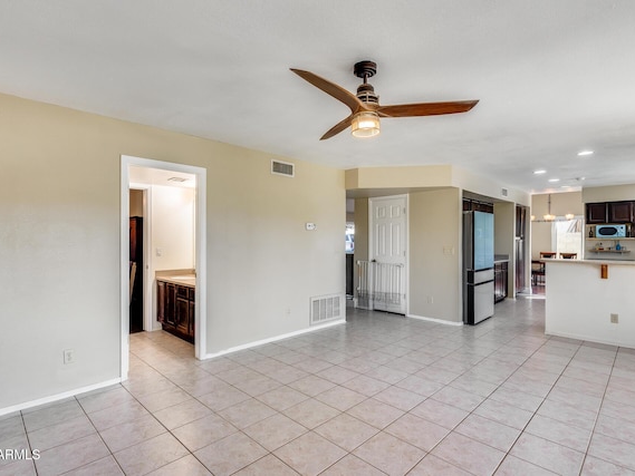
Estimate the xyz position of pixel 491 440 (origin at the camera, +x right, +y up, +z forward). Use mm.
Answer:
(1203, -1401, 2388)

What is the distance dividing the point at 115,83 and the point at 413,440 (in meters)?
3.35

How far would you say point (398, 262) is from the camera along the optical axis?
6.27 meters

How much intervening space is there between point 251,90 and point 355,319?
4375mm

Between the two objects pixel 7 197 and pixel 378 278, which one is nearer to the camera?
pixel 7 197

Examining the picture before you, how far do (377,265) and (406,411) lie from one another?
3.94 m

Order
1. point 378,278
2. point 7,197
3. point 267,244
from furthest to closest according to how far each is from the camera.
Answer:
point 378,278, point 267,244, point 7,197

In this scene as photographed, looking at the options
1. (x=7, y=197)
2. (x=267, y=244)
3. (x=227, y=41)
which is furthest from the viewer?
(x=267, y=244)

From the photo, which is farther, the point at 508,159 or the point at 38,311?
the point at 508,159

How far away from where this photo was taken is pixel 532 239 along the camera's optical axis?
1097 centimetres

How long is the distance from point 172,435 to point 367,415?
145 centimetres

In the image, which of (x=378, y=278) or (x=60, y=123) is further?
(x=378, y=278)

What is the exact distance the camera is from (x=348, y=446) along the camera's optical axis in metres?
2.33

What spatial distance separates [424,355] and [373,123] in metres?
3.04

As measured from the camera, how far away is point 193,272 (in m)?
5.69

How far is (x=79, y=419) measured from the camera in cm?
267

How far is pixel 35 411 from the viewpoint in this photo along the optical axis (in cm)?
279

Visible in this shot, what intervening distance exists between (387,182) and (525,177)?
117 inches

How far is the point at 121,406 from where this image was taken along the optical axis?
2.88 meters

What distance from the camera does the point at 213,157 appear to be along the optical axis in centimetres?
408

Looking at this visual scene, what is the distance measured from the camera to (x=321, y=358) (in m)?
4.04

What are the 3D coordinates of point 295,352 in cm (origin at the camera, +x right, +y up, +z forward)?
(-27, -141, 425)

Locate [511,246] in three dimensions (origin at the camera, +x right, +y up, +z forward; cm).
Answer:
(451, -21, 803)
